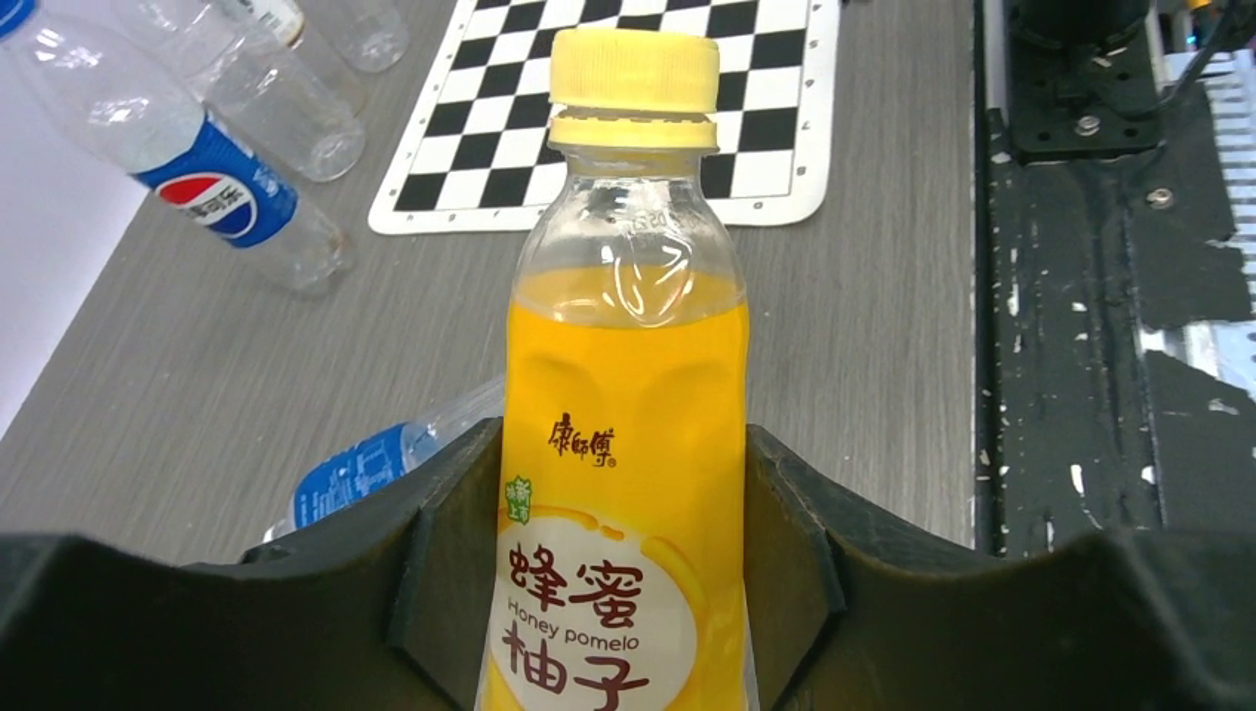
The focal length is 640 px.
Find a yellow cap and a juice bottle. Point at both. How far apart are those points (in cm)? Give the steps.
Yellow cap: pixel (621, 70), depth ~ 10.2 cm
Juice bottle: pixel (616, 621), depth ~ 12.0 cm
Difference across the image ~ 9.6 cm
Depth difference = 12.0 - 10.2 = 1.8 cm
Total distance = sqrt(difference across the image**2 + depth difference**2) = sqrt(9.6**2 + 1.8**2) = 9.8 cm
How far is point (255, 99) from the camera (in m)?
0.460
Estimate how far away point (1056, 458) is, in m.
0.293
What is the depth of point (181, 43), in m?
0.423
